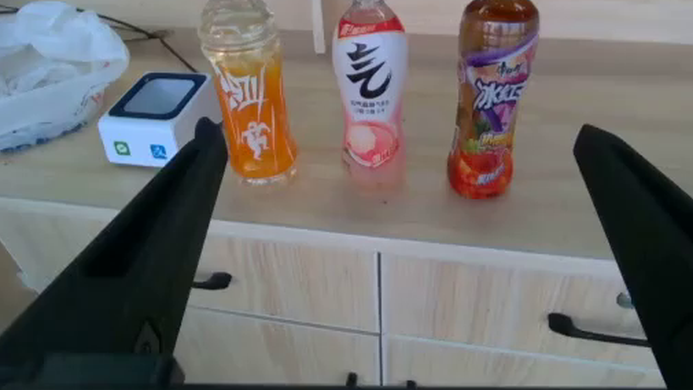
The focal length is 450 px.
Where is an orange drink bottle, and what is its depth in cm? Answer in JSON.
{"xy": [249, 70], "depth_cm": 37.2}
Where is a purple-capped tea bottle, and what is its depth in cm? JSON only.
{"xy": [496, 81], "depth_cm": 33.1}
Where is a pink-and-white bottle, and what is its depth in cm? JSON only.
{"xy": [369, 81], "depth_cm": 35.0}
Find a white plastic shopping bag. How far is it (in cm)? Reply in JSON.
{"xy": [10, 77], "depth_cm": 66.5}
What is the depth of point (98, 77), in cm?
57.1
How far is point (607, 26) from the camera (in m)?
0.711
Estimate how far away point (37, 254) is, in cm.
51.8
